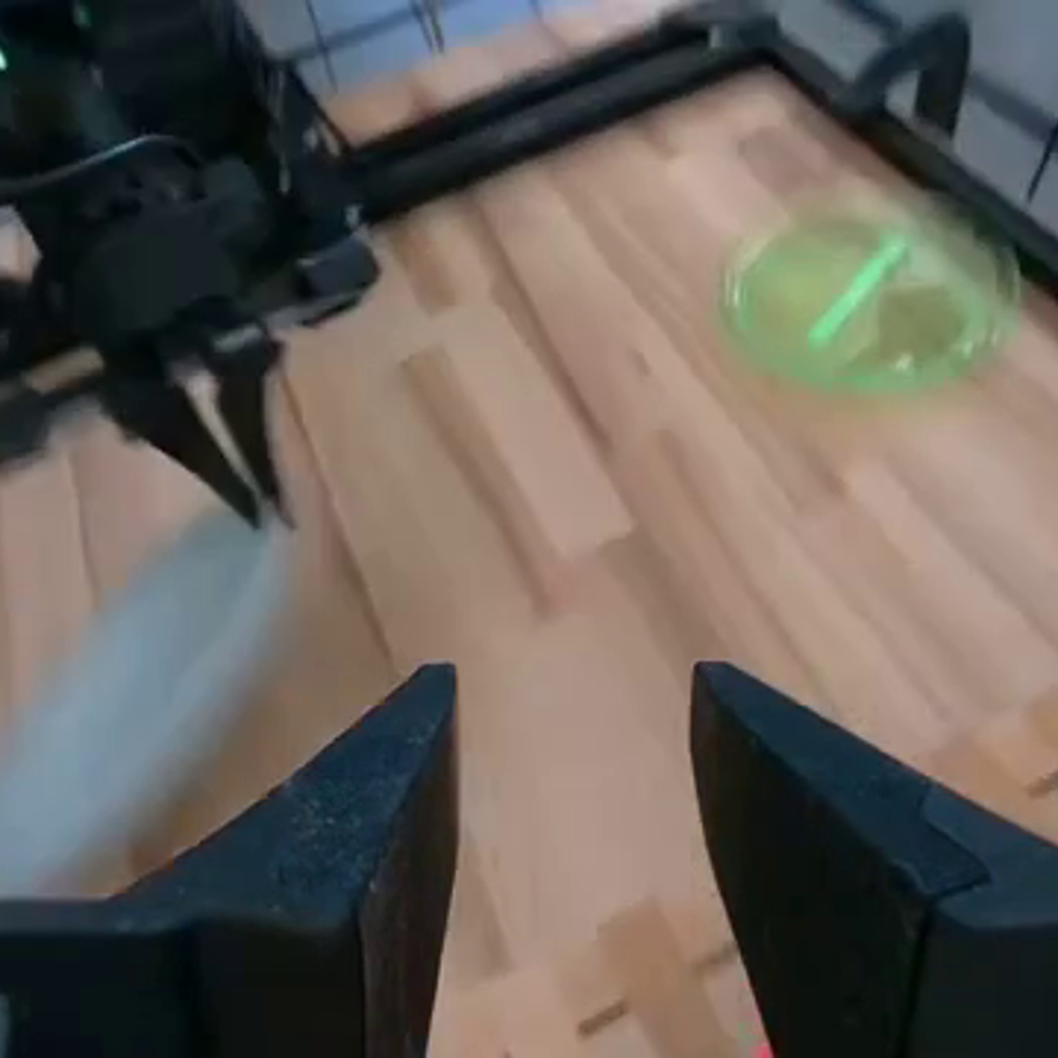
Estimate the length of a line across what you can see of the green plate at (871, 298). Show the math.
Real size ≈ 15.3 cm
Edge pixels: (724, 298), (1018, 298)
Size in pixels = 1018 - 724 = 294 px
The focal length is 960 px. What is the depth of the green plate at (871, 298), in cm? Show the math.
Distance from the camera = focal length * real size / size in pixels = 960 * 15.3 / 294 = 50.0 cm
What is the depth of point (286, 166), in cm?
61.1
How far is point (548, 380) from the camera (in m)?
0.536
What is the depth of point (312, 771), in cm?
7.7
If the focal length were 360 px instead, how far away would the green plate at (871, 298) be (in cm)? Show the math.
Distance from the camera = focal length * real size / size in pixels = 360 * 15.3 / 294 = 18.7 cm
